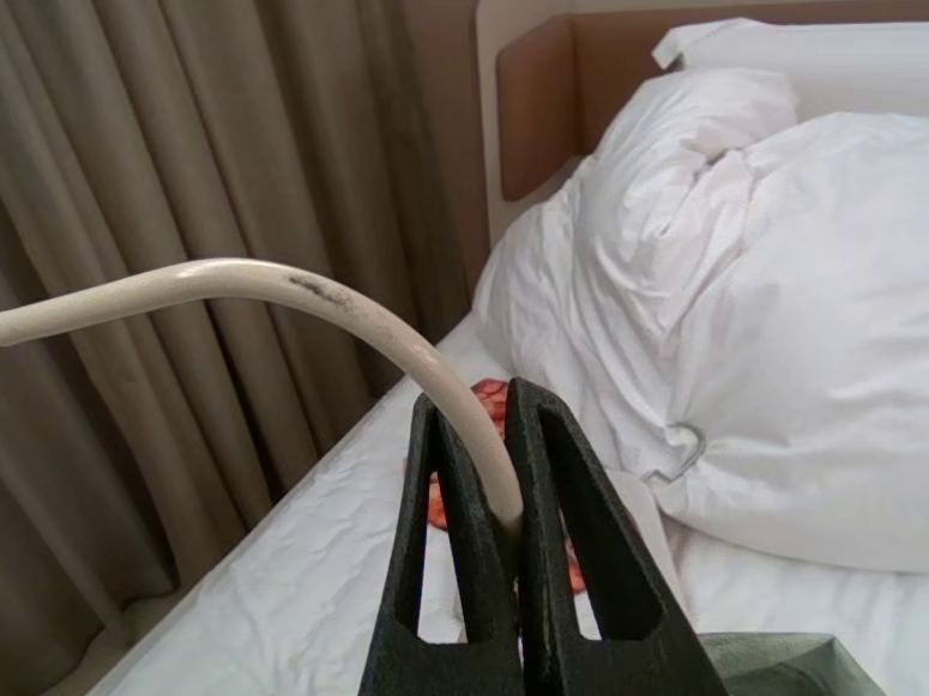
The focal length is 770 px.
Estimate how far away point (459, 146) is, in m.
2.03
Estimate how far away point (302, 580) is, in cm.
109.4
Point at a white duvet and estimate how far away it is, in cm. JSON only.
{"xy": [849, 312], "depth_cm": 87.8}
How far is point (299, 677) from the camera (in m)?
0.97
